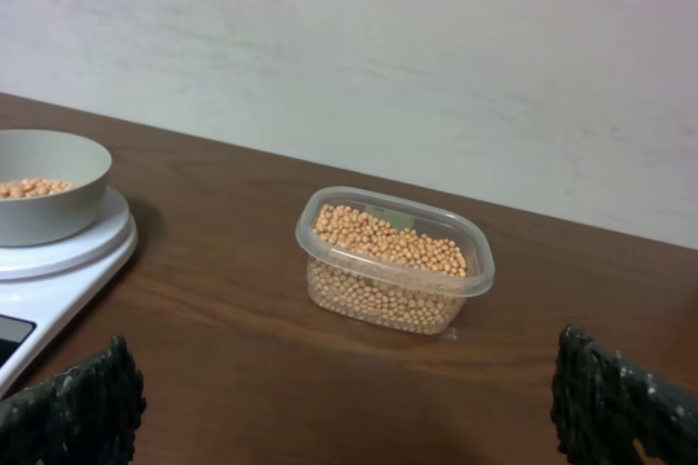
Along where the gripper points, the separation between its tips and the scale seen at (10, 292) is 17 centimeters.
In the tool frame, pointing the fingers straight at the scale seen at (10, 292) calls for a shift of 22 centimeters left and 8 centimeters down.
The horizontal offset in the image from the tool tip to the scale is 22 centimeters left.
